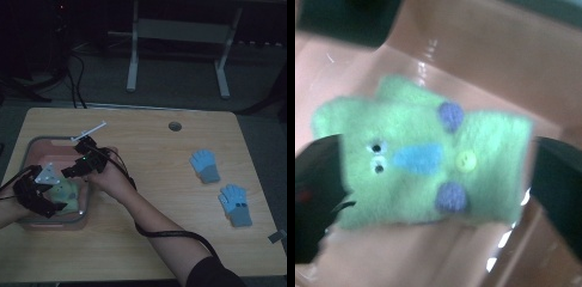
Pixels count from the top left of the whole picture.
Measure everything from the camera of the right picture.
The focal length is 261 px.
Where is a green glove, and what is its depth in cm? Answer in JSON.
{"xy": [423, 158], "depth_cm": 13.1}
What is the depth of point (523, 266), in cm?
14.9
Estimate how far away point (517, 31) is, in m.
0.12
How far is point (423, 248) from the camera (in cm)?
16.1
